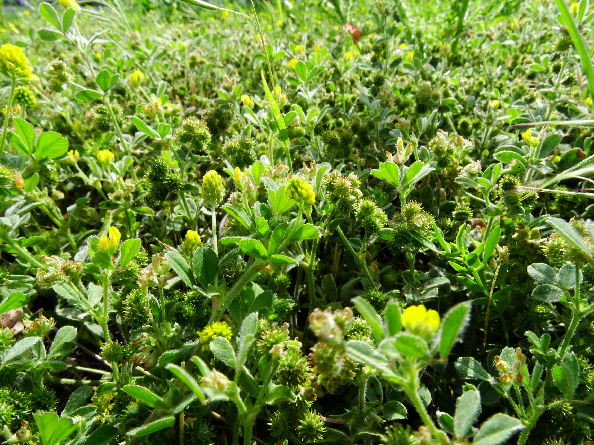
<question>How far is the yellow flower on stalk at (420, 321) from me, looking through this camera? A rough figure will do. Spell it out.</question>
<answer>Seven centimetres</answer>
<question>Range to the hairy green stem at (355, 256)? A rough figure will do. Spell it out.</question>
<answer>Twelve centimetres</answer>
